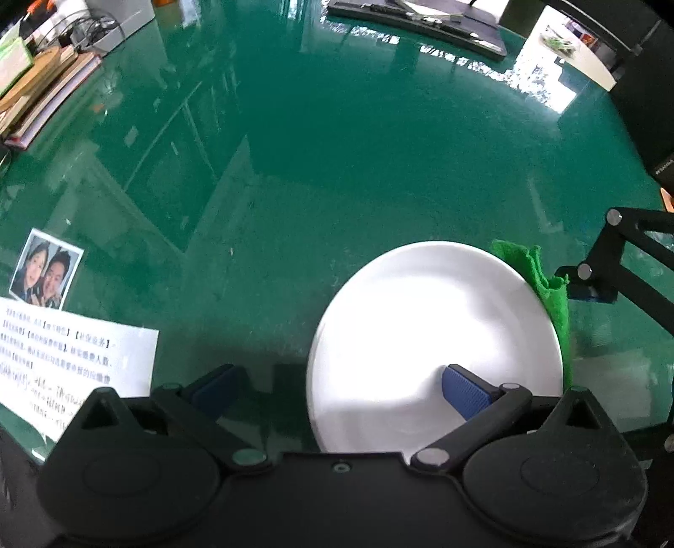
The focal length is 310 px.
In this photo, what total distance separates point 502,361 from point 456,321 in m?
0.032

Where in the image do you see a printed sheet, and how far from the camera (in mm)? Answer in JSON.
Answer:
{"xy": [76, 358], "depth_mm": 144}

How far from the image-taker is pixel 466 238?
0.191m

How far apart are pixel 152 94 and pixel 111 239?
15.4 cm

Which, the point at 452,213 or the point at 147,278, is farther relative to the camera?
the point at 452,213

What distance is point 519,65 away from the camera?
279 millimetres

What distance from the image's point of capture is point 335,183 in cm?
19.3

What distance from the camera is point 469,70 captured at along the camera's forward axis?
253mm

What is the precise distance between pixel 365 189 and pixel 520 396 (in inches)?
6.07

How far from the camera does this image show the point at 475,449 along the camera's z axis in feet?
0.201

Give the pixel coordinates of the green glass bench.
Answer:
(337,169)

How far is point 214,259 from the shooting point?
0.172m

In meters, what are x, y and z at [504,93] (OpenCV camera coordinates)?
(0.172, -0.209, 0.249)

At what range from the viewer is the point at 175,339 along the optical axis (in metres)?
0.157

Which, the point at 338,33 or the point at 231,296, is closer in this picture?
the point at 231,296

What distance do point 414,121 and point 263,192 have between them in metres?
0.132

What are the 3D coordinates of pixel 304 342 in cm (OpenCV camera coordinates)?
(-2.0, 2.7, 16.4)

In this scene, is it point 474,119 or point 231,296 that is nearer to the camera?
point 231,296

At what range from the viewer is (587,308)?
187mm
